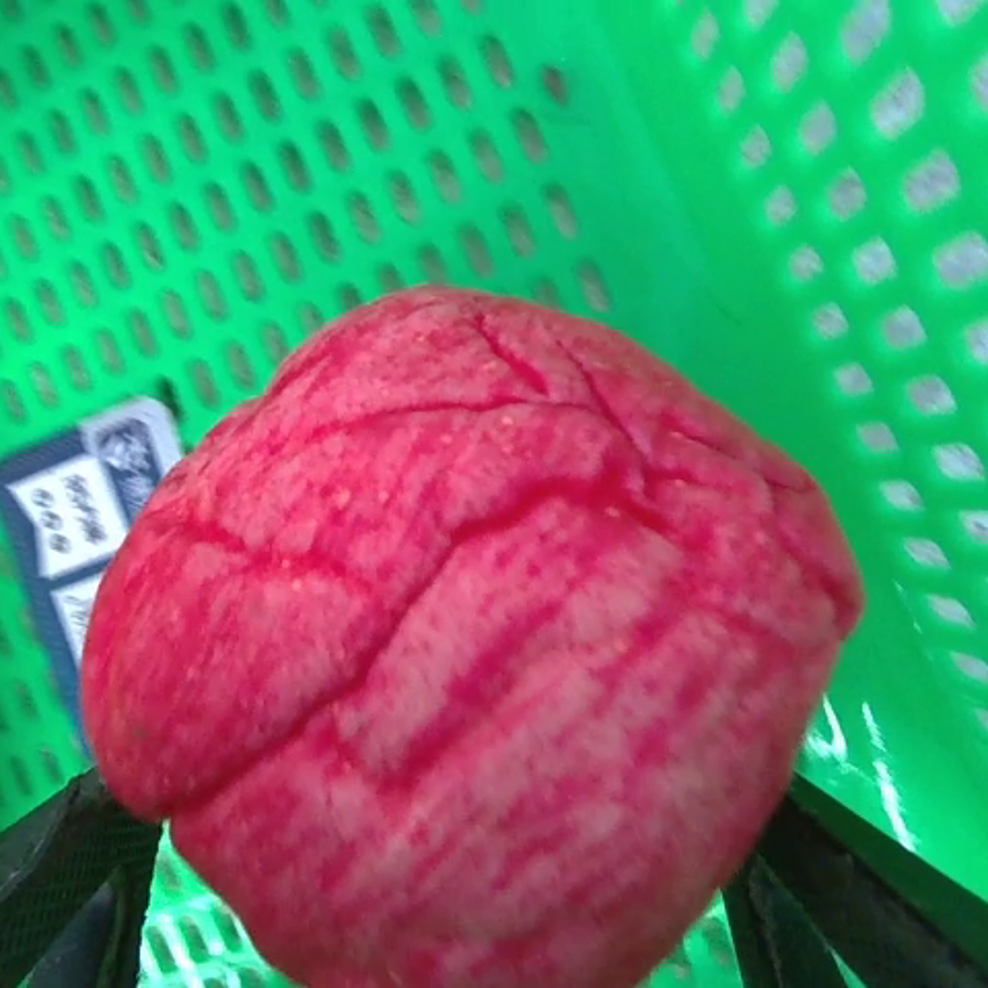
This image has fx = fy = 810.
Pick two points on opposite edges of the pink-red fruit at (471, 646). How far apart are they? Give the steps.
True size ≈ 6.3 cm
Endpoints: (251, 937), (678, 374)
Size in the image = √((678 - 251)² + (937 - 374)²) = 707 px
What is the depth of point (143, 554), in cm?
7.5
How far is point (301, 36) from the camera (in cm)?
11.8
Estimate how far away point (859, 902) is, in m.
0.06
